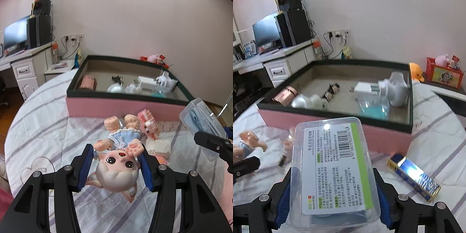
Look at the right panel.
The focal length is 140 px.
the white plug adapter at (367, 89) or the blue-and-gold foil packet at (415, 176) farther away ... the white plug adapter
pixel (413, 206) depth estimate ... 64mm
farther one between pixel (241, 94) and pixel (299, 223) ... pixel (241, 94)
pixel (306, 57) depth estimate ... 1233mm
pixel (394, 77)-pixel (247, 108) closer to camera ... pixel (394, 77)
